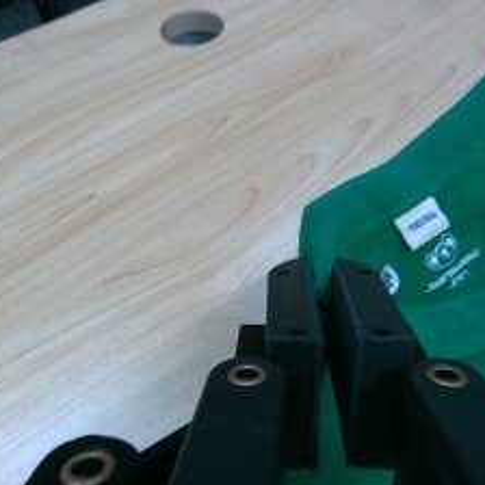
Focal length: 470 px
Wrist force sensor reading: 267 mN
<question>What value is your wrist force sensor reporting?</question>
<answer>My wrist force sensor is reporting 267 mN.</answer>
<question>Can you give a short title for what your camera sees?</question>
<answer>A black gripper holds a green garment over a wooden table.</answer>
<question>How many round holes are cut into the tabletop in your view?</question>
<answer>Just one</answer>
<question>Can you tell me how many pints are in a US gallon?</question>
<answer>Eight pints</answer>
<question>Do you know how wide the object at (423, 221) is (cm)?</question>
<answer>1.4</answer>
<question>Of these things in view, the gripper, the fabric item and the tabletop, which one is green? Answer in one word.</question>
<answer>Fabric</answer>
